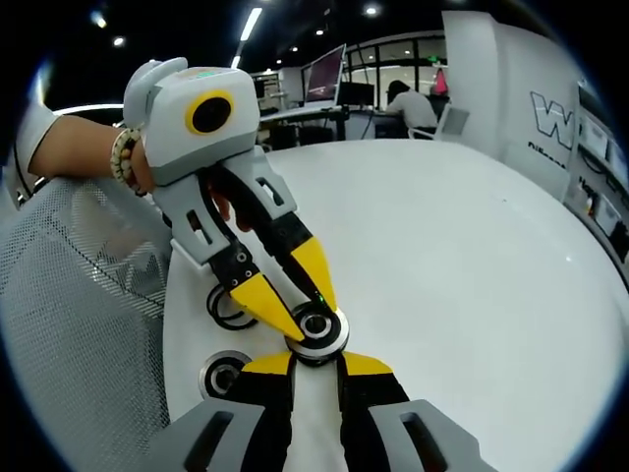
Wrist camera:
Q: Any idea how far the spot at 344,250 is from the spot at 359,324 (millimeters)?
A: 83 mm.
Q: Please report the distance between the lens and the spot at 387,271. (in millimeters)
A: 183 mm.
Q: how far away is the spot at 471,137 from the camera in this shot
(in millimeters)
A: 1248 mm.
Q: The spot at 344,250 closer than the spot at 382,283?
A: Nope.
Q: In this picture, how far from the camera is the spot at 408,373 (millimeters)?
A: 113 mm.
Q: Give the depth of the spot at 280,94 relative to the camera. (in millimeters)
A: 3069 mm.
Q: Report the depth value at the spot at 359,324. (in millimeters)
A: 146 mm.
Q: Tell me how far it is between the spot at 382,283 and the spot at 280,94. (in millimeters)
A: 4156 mm.
